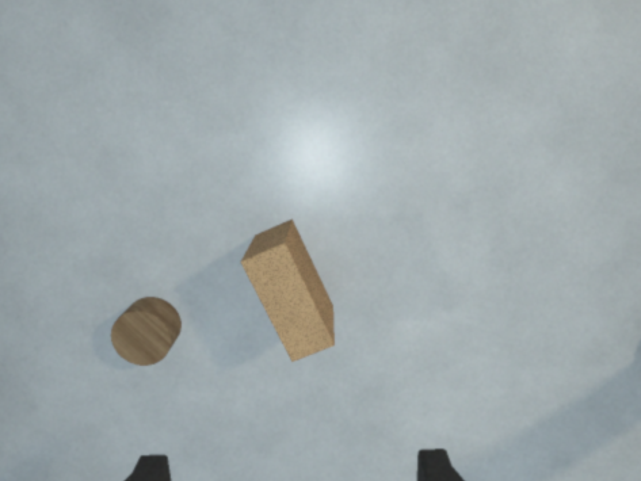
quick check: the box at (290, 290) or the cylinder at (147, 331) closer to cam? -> box
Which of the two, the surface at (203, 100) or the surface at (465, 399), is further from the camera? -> surface at (465, 399)
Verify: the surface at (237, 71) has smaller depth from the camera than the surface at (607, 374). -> Yes
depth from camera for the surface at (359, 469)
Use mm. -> 450
